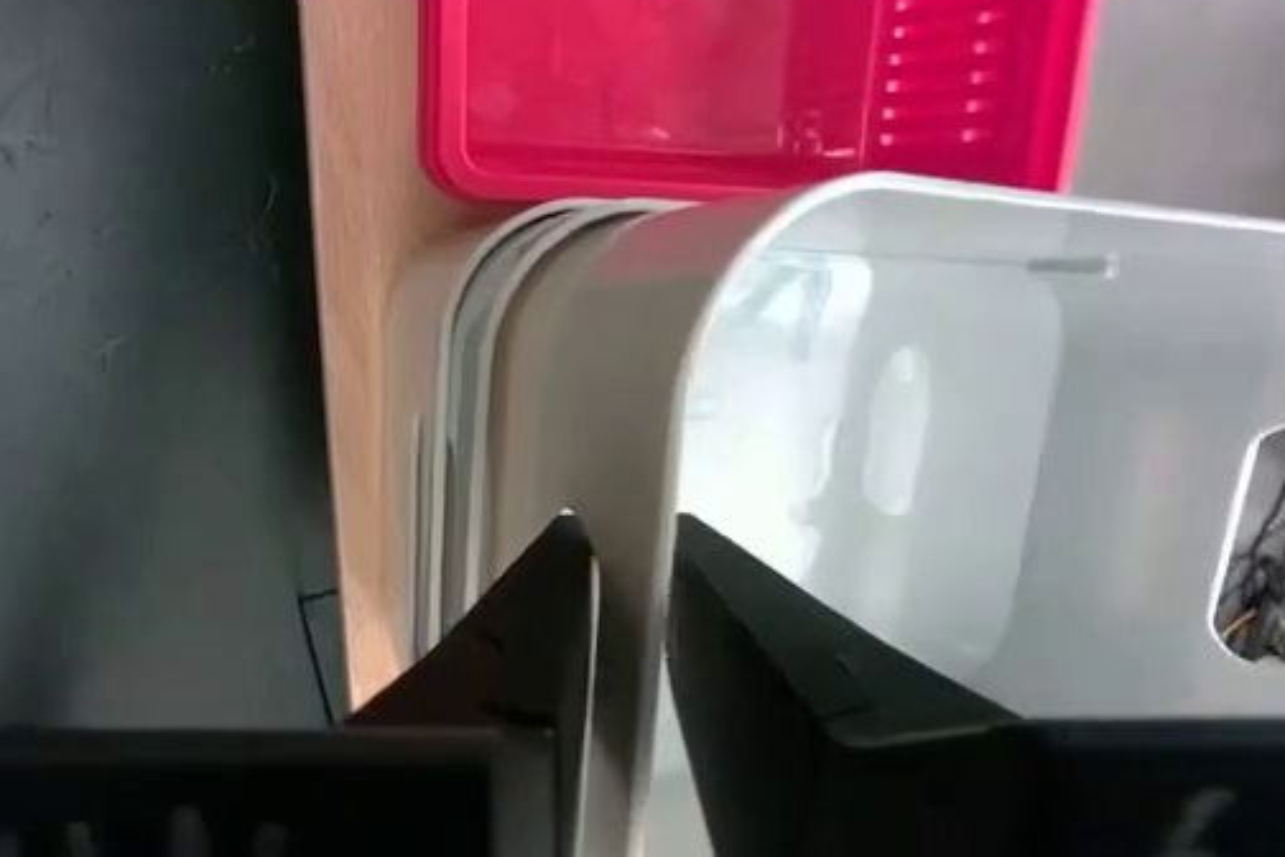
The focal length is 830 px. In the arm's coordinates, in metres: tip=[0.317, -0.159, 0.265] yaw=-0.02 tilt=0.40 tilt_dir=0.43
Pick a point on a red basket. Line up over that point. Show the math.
Red basket: at (855, 100)
Spot straight below the gripper: (366, 348)
Error right in the image ≈ 0.134 m
Error up in the image ≈ 0.088 m
Image right, in the arm's axes = (cos(yaw), sin(yaw)) = (cos(-0.02), sin(-0.02)) = (1.000, -0.020)
Image up, in the arm's axes = (-sin(yaw), cos(yaw)) = (0.020, 1.000)
Move = error right × image right + error up × image up = 0.134 × (1.000, -0.020) + 0.088 × (0.020, 1.000) = (0.136, 0.085) m
Goal = tip + move = (0.317, -0.159) + (0.136, 0.085) = (0.453, -0.074) m
Distance to move = √(0.136² + 0.085²) = 0.160 m
Lined up to begin with (within 0.02 m)? 0.160 ≥ 0.02, so no
